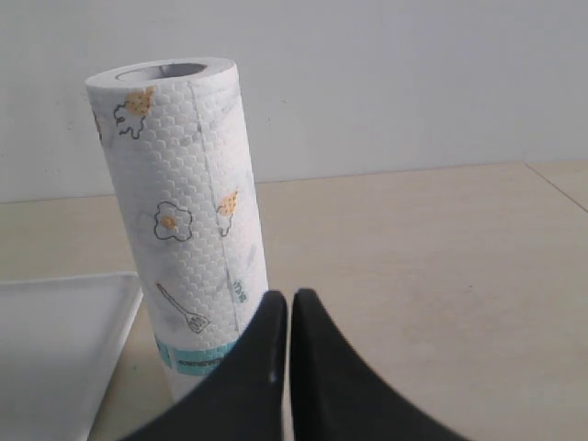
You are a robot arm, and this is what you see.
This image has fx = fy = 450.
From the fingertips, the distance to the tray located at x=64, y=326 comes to 0.393 metres.
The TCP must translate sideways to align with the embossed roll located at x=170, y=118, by 0.058 metres left.
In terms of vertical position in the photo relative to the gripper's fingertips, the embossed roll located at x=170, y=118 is further up.
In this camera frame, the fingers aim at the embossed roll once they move up.
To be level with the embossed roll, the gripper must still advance 0.121 metres.
